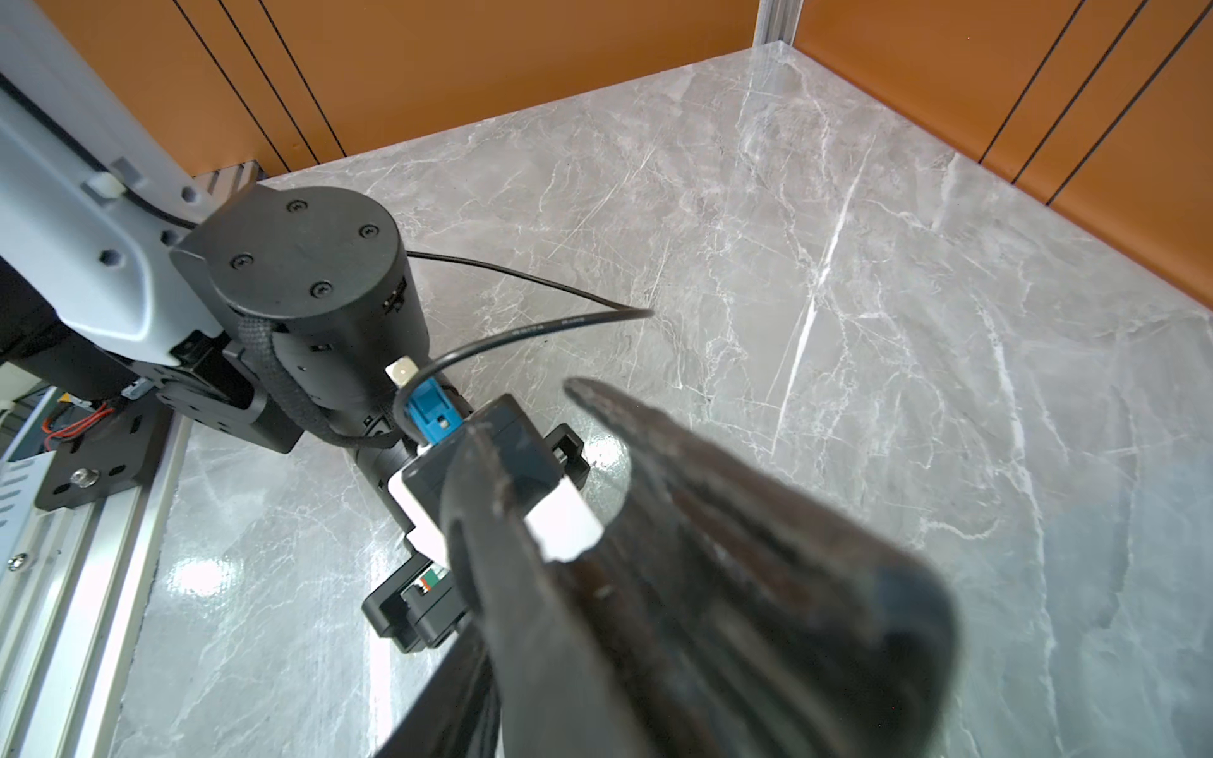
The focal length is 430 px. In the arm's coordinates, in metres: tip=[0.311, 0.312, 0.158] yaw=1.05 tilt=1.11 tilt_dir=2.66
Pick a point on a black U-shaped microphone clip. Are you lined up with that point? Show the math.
Black U-shaped microphone clip: at (722, 591)
Spot straight below the gripper: (615, 669)
Error right in the picture ~ 0.040 m
Error up in the picture ~ 0.016 m
Picture right, in the arm's axes = (cos(yaw), sin(yaw)) = (cos(1.05), sin(1.05)) = (0.498, 0.867)
Picture up, in the arm's axes = (-sin(yaw), cos(yaw)) = (-0.867, 0.498)
Move = error right * picture right + error up * picture up = 0.040 * (0.498, 0.867) + 0.016 * (-0.867, 0.498) = (0.006, 0.043) m
New position = tip + move = (0.311, 0.312) + (0.006, 0.043) = (0.317, 0.355) m
Length of the move = sqrt(0.006**2 + 0.043**2) = 0.043 m
Lined up (within 0.02 m)? 0.043 >= 0.02, so no
